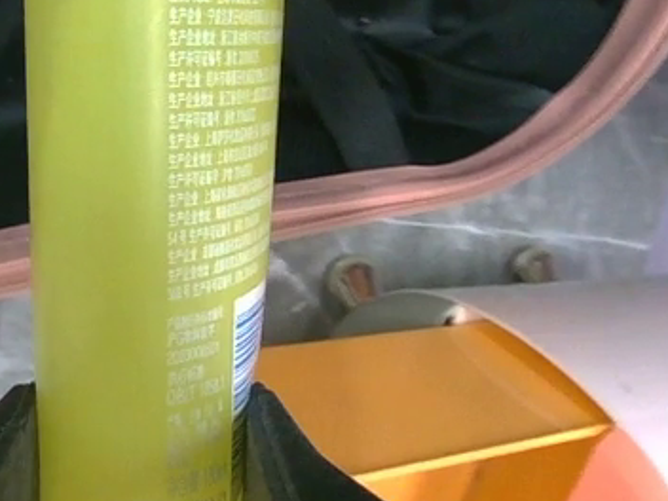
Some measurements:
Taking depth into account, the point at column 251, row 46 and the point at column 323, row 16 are one hundred seventy-five millimetres apart.
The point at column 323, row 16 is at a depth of two hundred ninety-one millimetres.
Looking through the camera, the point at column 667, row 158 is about five hundred thirty-three millimetres away.
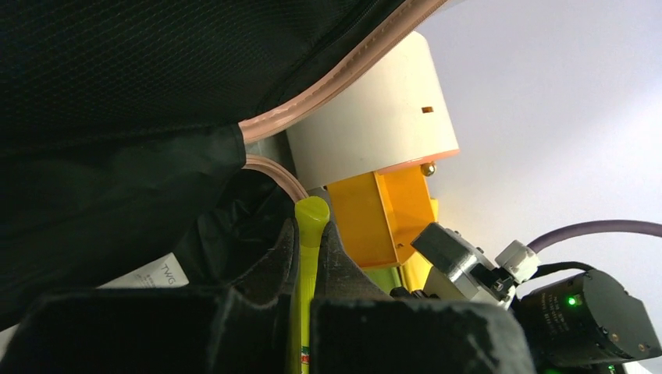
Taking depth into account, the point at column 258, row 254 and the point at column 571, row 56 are six hundred eighty-seven millimetres apart.
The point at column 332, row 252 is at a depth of one hundred four millimetres.
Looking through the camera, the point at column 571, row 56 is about six hundred forty-two millimetres away.
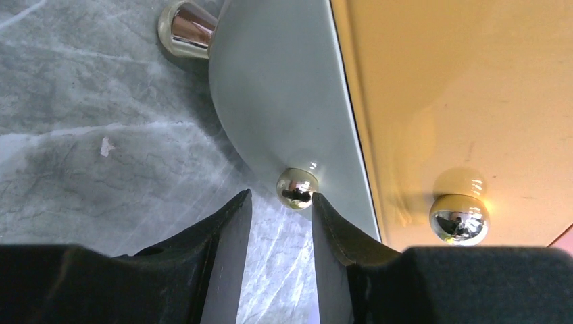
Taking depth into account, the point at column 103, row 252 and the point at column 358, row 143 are one hundred twenty-one millimetres apart.
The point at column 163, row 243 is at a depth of eighty-one millimetres.
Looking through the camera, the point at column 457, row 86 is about eighty-two millimetres away.
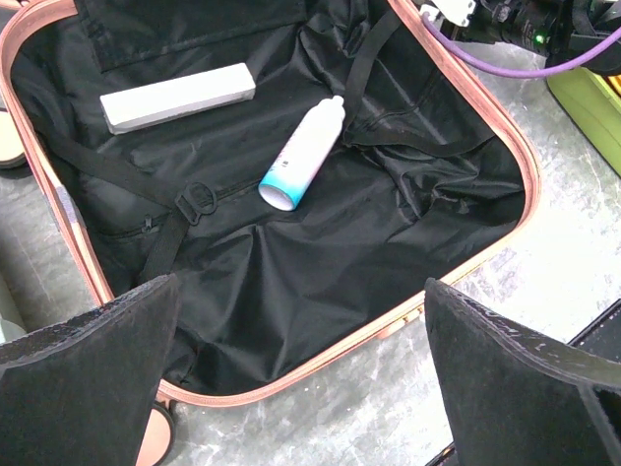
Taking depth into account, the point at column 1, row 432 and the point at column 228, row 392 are two hundred thirty-two millimetres apart.
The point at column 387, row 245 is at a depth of four hundred forty-six millimetres.
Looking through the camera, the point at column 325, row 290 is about three hundred ninety-three millimetres away.
